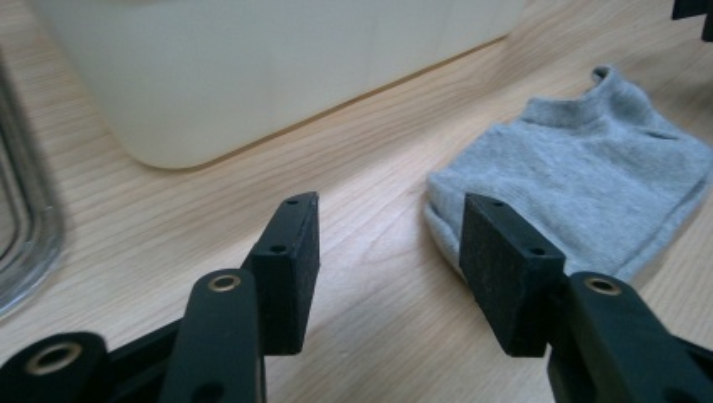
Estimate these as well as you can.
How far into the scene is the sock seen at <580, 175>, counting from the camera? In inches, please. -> 6.5in.
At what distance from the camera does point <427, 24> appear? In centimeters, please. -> 19.3cm.
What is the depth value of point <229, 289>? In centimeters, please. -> 6.5cm.
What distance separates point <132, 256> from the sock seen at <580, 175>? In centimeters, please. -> 18.8cm.
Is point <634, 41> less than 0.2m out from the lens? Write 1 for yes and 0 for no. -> 0
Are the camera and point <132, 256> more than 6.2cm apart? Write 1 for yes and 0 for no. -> 1
